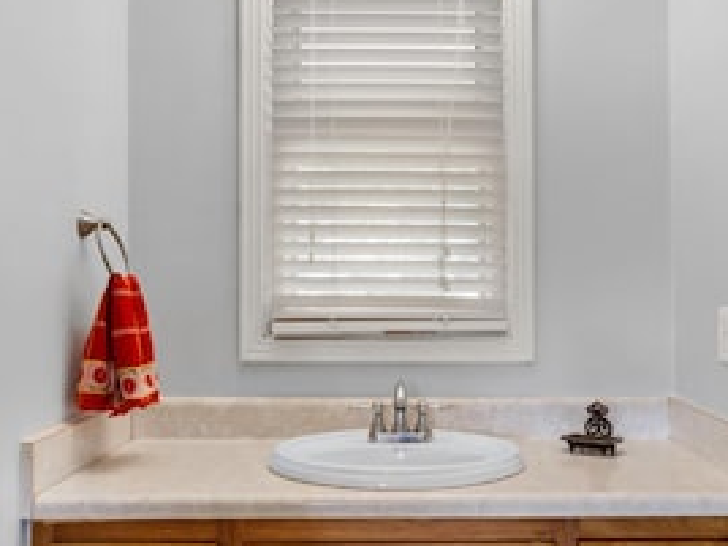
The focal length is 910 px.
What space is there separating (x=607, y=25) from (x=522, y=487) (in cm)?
126

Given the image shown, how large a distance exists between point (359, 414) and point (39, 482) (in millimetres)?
835

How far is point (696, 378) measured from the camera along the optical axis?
6.98 feet

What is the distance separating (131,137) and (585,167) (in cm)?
119

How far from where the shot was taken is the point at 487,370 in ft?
7.72

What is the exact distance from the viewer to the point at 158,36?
2.41 m

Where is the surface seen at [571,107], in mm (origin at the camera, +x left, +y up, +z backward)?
(-543, 430, -2373)

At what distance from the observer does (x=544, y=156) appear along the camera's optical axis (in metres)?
2.37

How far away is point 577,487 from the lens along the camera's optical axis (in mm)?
1783

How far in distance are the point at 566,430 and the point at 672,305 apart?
42 cm

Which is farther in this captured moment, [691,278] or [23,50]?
[691,278]

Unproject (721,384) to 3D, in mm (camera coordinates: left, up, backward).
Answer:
(-781, -244, -1959)

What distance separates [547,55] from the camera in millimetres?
2376

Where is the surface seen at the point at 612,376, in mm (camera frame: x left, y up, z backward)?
(-647, -270, -2340)

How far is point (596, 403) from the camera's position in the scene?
7.32 ft

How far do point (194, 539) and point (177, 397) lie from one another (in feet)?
2.18

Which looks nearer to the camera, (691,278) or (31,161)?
(31,161)

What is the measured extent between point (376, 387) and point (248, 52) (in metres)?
0.93

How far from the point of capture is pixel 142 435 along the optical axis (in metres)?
2.36

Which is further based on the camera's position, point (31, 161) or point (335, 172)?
point (335, 172)

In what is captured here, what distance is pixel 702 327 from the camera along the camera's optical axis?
2.10 meters
